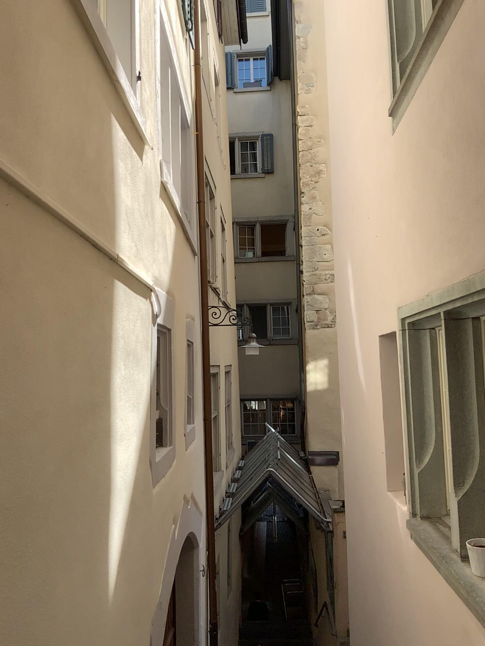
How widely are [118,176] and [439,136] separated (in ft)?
5.32

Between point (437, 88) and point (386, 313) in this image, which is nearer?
point (437, 88)

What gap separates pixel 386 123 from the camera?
3.64m

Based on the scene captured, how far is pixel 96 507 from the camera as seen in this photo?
2330mm

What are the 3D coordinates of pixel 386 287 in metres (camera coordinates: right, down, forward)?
(1.02, -0.24, 3.86)

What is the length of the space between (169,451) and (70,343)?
94.3 inches

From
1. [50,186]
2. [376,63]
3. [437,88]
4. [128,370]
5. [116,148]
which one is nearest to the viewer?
[50,186]

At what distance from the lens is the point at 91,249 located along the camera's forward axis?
2293 mm

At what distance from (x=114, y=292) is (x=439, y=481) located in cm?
198

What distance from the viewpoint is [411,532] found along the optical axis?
3357 millimetres

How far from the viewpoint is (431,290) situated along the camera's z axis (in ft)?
9.08

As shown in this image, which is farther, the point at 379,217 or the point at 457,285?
the point at 379,217

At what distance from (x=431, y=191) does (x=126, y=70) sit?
191cm

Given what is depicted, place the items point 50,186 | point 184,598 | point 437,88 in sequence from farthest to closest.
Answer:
point 184,598 → point 437,88 → point 50,186

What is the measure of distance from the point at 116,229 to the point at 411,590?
2754 millimetres

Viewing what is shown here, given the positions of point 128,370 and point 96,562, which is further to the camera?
point 128,370

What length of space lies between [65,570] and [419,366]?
85.3 inches

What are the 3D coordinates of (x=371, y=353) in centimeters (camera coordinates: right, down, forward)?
(111, 28, 466)

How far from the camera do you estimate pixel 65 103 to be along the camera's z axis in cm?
205

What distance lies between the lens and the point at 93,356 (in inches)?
91.1

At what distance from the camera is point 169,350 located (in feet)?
15.0

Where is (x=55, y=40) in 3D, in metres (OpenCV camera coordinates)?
(-0.68, -1.02, 1.95)

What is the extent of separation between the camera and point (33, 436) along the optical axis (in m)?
1.69
